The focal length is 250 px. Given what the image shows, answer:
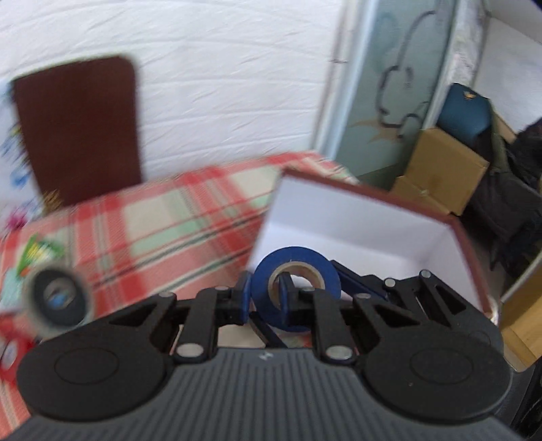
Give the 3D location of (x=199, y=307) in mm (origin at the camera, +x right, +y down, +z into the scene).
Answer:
(-23, 32, 85)

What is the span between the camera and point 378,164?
3.396 ft

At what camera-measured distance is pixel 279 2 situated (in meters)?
0.369

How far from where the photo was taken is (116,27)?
0.811ft

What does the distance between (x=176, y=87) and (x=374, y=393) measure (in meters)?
0.465

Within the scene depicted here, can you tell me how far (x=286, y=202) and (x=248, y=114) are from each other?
264 mm

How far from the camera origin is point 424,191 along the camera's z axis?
1.016 m

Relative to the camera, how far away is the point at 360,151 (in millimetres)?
863

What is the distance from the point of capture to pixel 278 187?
0.319 meters

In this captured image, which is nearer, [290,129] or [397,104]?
[290,129]

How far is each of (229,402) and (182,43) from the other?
45.7cm

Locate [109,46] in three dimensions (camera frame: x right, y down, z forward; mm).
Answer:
(-233, -258, 261)

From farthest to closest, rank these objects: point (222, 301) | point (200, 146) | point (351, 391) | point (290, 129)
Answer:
point (290, 129) → point (200, 146) → point (222, 301) → point (351, 391)

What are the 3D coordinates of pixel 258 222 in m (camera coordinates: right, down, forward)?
(-0.008, 0.007, 0.375)

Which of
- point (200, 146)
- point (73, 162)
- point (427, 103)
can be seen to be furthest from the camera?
point (427, 103)

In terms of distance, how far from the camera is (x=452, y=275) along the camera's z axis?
26.5cm

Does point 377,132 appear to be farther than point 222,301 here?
Yes

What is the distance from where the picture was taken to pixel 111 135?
0.336 m

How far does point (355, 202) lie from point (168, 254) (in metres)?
0.258

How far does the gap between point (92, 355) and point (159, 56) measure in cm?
42.4

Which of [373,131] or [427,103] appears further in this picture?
[427,103]

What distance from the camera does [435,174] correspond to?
0.979m

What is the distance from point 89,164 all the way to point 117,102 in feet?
0.361
